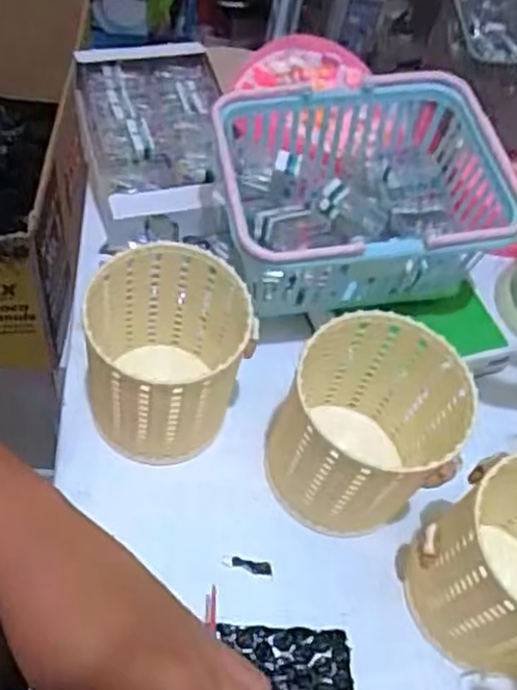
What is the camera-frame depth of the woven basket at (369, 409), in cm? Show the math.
Edges: (366, 311), (366, 533)
True size across the view: about 11.8 cm
Apparent size = 533 - 311 = 222 px
Focal length: about 730 px
Depth = focal length * true size / apparent size = 730 * 11.8 / 222 = 38.8 cm
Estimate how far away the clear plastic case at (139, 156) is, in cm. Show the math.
Edges: (148, 46), (148, 237)
True size across the view: about 13.9 cm
Apparent size = 237 - 46 = 191 px
Depth = focal length * true size / apparent size = 730 * 13.9 / 191 = 53.1 cm
